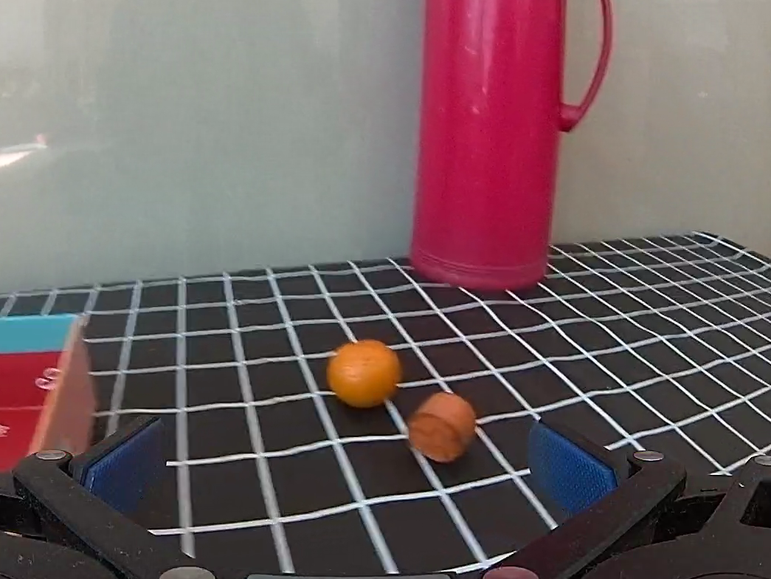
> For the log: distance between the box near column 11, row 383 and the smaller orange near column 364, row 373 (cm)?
around 20.3 cm
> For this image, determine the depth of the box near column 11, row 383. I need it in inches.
around 10.7 in
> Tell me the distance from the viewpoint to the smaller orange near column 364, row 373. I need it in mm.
around 291 mm
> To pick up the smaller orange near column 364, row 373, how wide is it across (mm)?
around 40 mm
